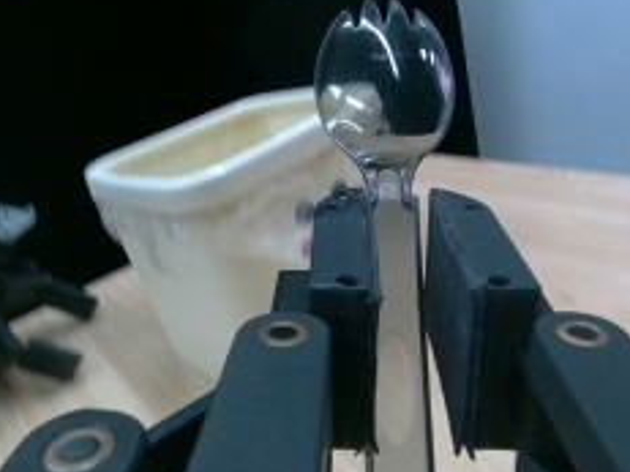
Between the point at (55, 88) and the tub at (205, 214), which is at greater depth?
The point at (55, 88).
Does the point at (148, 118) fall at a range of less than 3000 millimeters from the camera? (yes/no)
Yes.
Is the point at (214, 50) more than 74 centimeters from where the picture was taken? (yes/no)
Yes.
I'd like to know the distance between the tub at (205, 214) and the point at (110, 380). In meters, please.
0.205 meters.
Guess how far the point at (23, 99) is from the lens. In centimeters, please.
125.3 centimeters.
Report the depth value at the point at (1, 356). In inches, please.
17.1 inches.
